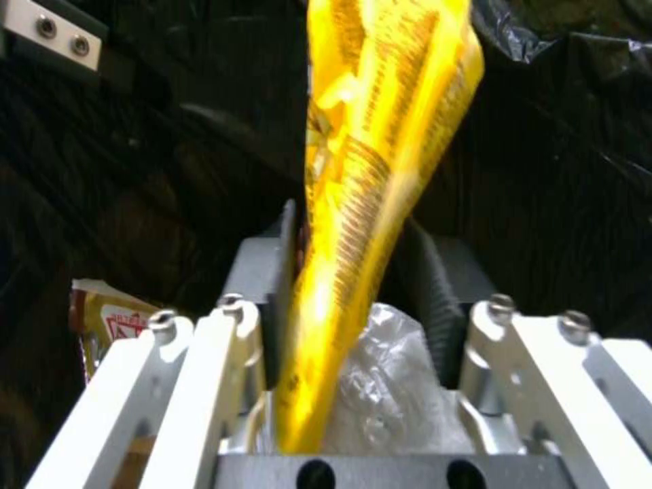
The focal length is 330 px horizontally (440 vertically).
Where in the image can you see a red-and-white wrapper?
(109, 318)

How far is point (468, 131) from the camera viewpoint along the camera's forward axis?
0.681 feet

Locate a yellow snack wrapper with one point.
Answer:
(367,190)

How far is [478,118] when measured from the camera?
0.20 meters

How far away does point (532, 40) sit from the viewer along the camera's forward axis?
17.8cm

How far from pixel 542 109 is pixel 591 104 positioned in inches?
1.28

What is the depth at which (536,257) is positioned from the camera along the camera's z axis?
0.26 metres

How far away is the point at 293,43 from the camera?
17.9 cm

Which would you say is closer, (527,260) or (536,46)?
(536,46)

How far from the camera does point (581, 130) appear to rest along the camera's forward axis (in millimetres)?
216

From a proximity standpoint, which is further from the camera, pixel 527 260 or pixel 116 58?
pixel 527 260

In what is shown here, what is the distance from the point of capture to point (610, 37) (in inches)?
7.29

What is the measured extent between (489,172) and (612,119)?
0.08m

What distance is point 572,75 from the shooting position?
7.59 inches

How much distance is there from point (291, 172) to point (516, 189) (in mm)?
162

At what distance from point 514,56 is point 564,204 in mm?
115

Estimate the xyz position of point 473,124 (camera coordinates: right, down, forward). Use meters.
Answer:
(0.094, -0.057, 0.205)

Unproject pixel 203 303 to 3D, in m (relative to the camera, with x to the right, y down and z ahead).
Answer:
(-0.082, 0.030, 0.223)
